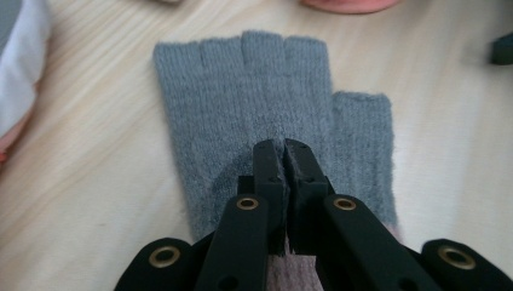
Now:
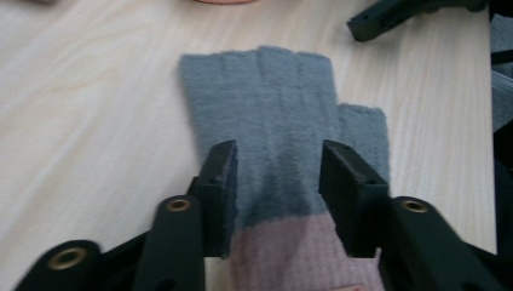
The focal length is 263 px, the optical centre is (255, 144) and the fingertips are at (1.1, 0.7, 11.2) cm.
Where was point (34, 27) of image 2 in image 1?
[159, 28]
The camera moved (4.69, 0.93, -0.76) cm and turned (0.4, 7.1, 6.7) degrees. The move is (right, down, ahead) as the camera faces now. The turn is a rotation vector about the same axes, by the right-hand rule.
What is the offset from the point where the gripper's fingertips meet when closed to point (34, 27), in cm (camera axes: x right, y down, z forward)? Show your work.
In image 1: (159, 28)
Lens distortion: small
Without the rotation = (159, 28) rotated by (-0.4, -7.1, -6.7) degrees = (107, 38)
Parallax in x = 107 − 34 = 73 px
Pixels from centre = 107 − 255 = -148 px
Depth = (focal length × move right − pixels from centre × move ahead) ÷ parallax = (263 × 4.69 − (-148) × (-0.76)) ÷ 73 = (1233.47 − 112.48) ÷ 73 = 1120.99 ÷ 73 = 15.4 cm
Right of the camera ≈ -13.1 cm
Down from the camera ≈ -6.9 cm
From the fingertips = (right, down, depth) − fingertips = (-13.1, -6.9, 15.4) − (1.1, 0.7, 11.2) = (-14.2, -7.6, 4.2) cm
Between the fingers? no
